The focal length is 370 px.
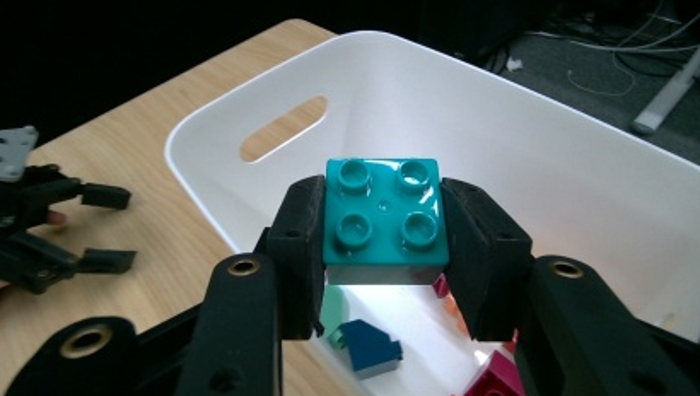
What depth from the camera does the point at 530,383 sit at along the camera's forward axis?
0.069 meters

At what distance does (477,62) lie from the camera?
5.119ft

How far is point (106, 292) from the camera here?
324 mm

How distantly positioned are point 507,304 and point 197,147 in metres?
0.212

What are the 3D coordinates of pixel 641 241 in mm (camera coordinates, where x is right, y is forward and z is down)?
(165, 207, 25)

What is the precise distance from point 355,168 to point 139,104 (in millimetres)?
495

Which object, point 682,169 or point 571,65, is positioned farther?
point 571,65

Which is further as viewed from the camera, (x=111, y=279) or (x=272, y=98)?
(x=111, y=279)

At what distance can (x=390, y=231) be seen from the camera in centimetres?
9.8

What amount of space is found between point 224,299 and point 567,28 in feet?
6.983

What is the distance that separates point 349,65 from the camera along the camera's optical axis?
28.9 cm

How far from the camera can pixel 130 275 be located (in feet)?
1.092

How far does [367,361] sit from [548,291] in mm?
201

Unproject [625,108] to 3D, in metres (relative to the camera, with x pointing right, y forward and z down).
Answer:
(1.036, 1.374, -0.337)

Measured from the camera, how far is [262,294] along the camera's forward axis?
0.063m

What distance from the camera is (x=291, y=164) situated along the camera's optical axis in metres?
0.308
